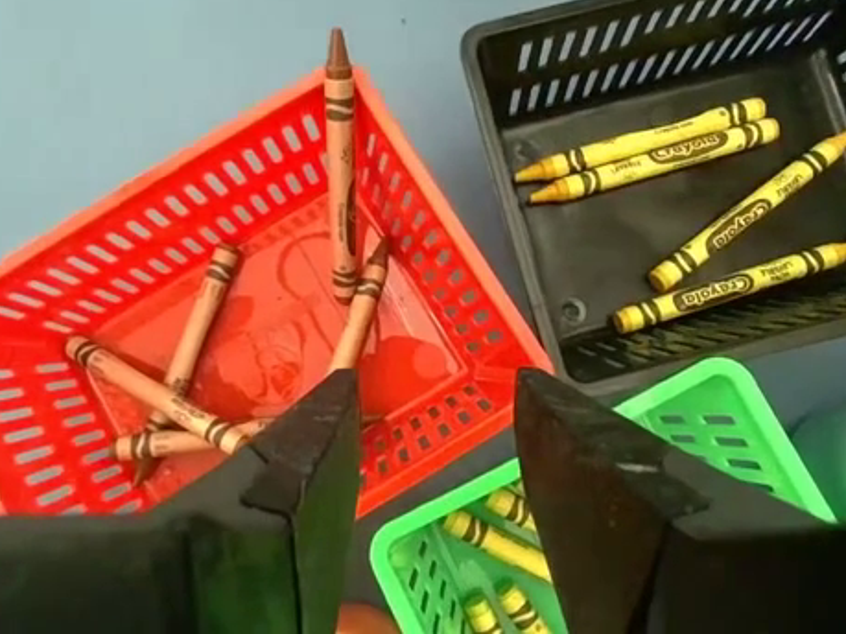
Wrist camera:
| the red tray at pixel 19,365 sideways correction | 12.8 centimeters left |
| the green tray at pixel 749,424 fingertip range | 10.3 centimeters |
| end effector lateral offset to the black tray at pixel 717,176 | 11.3 centimeters right |
| tool tip to the red tray at pixel 19,365 along axis | 7.8 centimeters |
